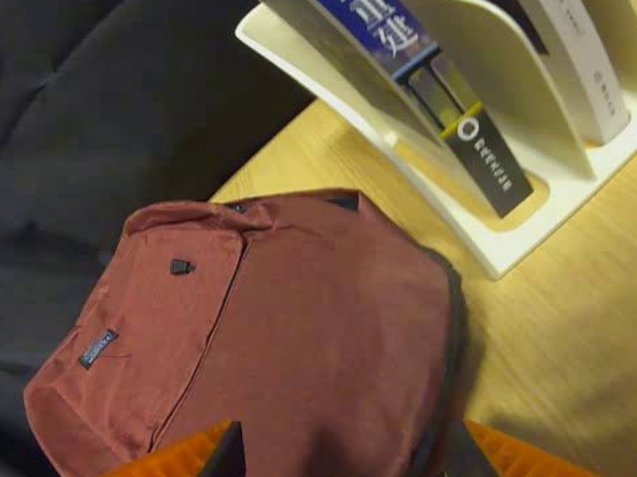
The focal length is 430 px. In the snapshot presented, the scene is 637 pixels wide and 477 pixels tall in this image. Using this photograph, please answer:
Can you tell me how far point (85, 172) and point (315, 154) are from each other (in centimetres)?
33.5

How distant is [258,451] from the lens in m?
0.203

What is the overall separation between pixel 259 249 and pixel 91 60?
1.303ft

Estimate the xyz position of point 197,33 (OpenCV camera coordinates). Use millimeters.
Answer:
(-156, -300, 475)

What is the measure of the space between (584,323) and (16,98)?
25.81 inches

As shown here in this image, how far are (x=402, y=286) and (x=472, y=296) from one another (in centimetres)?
5.1

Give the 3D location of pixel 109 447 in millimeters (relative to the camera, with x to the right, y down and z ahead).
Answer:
(-159, 174, 255)

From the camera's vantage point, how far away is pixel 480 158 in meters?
0.215

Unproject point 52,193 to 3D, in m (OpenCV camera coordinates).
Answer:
(-0.398, -0.082, 0.548)

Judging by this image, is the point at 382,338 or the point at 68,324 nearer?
the point at 382,338

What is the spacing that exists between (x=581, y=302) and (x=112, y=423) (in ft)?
1.087

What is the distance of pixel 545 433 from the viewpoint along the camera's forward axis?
152 mm

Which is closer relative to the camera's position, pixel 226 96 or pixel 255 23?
pixel 255 23

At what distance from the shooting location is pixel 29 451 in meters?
0.555

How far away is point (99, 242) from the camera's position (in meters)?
0.629

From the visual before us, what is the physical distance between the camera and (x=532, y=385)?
172 millimetres

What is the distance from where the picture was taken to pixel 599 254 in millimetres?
187

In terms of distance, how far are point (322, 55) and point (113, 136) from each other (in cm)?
36.8

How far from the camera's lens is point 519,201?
0.237 m

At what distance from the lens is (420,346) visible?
0.627ft

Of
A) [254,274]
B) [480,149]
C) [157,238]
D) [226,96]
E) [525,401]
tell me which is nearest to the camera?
[525,401]

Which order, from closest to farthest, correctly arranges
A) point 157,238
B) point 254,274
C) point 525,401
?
point 525,401
point 254,274
point 157,238
